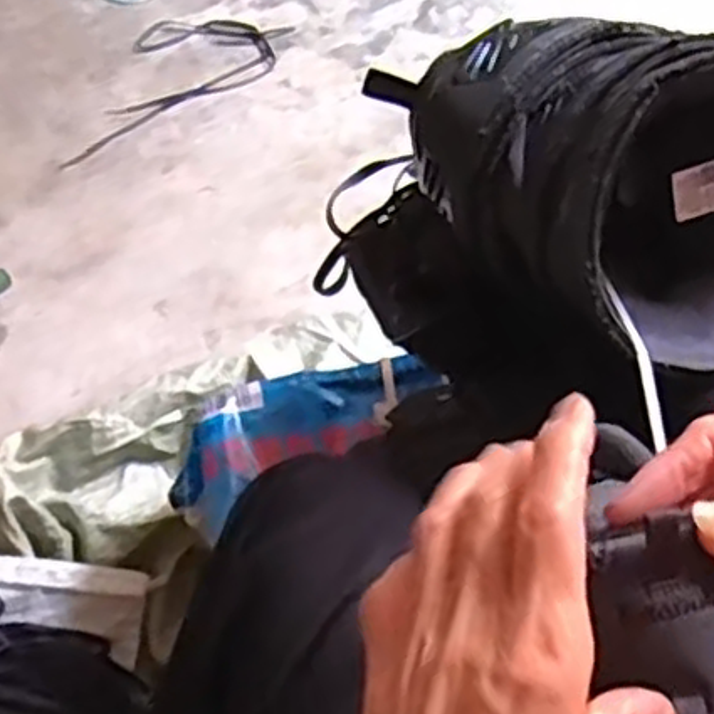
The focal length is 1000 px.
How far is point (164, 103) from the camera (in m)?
1.345
